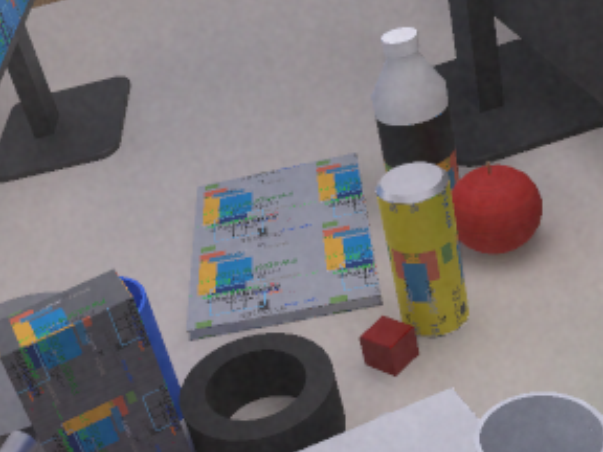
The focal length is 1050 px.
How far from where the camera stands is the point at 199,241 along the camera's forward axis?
101.0cm

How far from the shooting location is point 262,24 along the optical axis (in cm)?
146.9

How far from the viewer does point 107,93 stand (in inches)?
53.85

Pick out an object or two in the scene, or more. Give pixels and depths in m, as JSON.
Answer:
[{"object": "book", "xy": [281, 250], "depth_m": 0.968}, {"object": "cube", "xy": [390, 346], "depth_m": 0.795}]

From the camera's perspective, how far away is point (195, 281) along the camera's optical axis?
0.954 m

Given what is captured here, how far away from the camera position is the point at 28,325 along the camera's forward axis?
65.4cm

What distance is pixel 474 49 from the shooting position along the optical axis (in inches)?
42.01

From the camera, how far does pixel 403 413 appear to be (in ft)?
2.378

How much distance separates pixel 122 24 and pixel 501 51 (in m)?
0.639

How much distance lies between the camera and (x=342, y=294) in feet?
2.929

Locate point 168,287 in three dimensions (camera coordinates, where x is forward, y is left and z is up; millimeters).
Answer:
(977, 125, -58)

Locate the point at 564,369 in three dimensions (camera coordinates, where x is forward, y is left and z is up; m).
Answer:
(0.783, -0.188, -0.104)
